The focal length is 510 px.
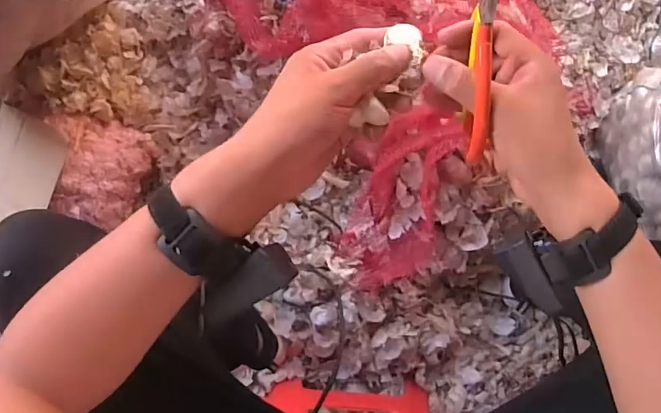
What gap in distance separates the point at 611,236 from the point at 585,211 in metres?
0.025

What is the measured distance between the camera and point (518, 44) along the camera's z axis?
0.319 m

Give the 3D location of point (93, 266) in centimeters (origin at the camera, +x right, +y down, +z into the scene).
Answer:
(-15.2, 4.3, 30.5)

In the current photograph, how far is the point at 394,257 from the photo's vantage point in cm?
75.8

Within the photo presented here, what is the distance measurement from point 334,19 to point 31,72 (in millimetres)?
530

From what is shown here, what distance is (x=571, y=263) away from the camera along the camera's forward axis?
311mm

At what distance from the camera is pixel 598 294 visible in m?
0.314

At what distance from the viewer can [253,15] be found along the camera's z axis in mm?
717

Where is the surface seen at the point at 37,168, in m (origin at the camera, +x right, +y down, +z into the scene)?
(-0.459, -0.046, 0.706)

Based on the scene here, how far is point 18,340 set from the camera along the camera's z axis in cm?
29.7

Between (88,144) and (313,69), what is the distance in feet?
1.827

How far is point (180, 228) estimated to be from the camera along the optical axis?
12.39 inches

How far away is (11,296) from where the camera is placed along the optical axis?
356mm

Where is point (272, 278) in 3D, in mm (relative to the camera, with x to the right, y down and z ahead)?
(-38, 48, 337)

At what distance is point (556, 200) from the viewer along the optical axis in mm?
310
